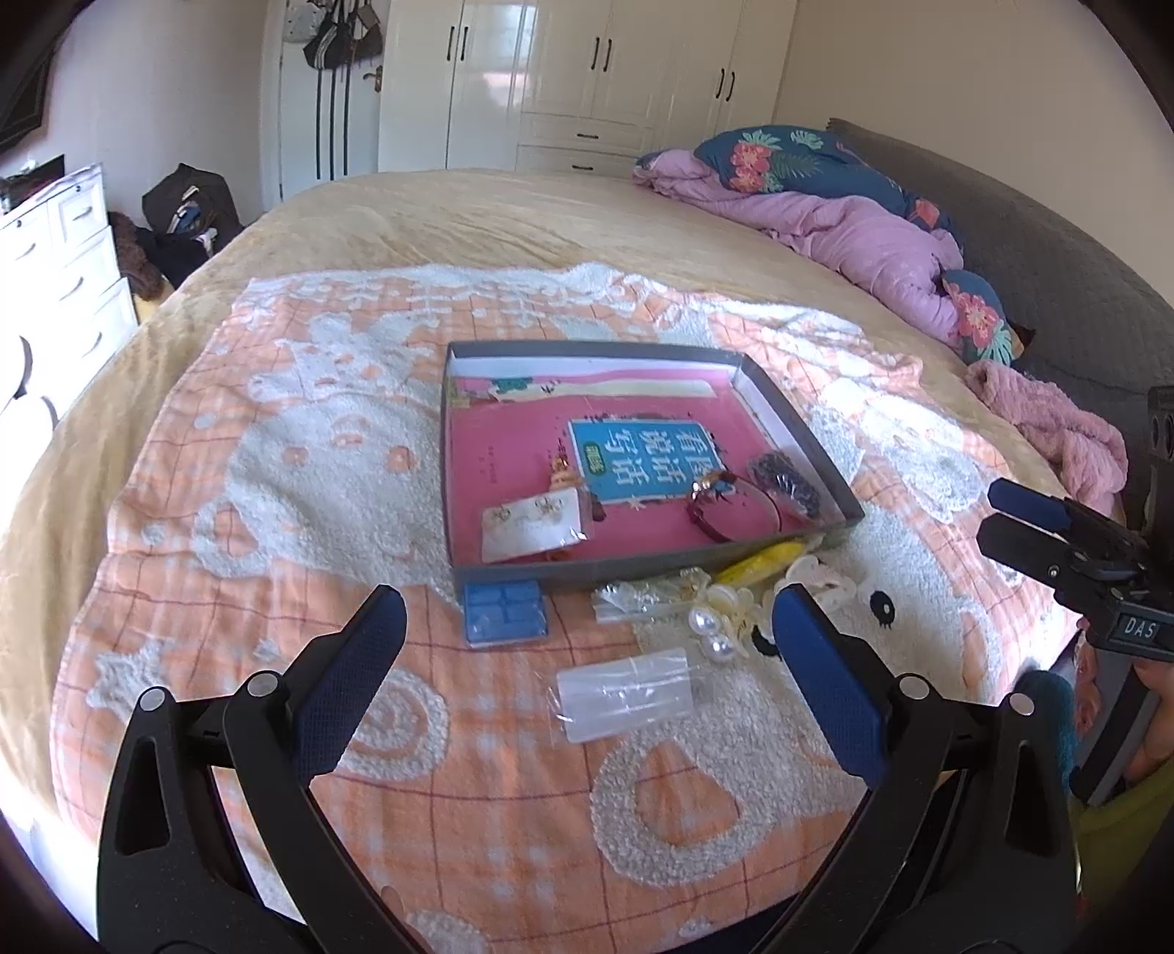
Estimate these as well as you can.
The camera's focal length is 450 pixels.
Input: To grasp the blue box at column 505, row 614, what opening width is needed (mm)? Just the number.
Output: 42
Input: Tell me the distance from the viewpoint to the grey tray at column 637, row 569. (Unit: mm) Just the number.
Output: 255
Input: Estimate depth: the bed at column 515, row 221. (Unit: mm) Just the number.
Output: 833
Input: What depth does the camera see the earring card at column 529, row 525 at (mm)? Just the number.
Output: 269
